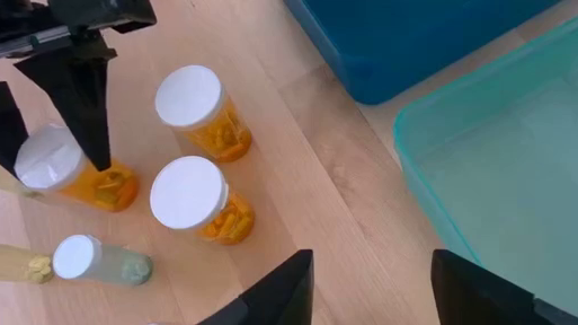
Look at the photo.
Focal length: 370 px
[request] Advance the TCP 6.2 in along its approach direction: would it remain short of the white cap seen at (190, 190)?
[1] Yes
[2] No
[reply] 2
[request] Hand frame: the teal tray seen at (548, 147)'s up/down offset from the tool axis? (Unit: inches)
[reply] 0.2 in up
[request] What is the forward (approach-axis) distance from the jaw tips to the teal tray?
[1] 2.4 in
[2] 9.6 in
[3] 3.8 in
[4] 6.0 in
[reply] 4
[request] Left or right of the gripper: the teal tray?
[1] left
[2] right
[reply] 2
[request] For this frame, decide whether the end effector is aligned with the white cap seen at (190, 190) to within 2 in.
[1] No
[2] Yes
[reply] 1
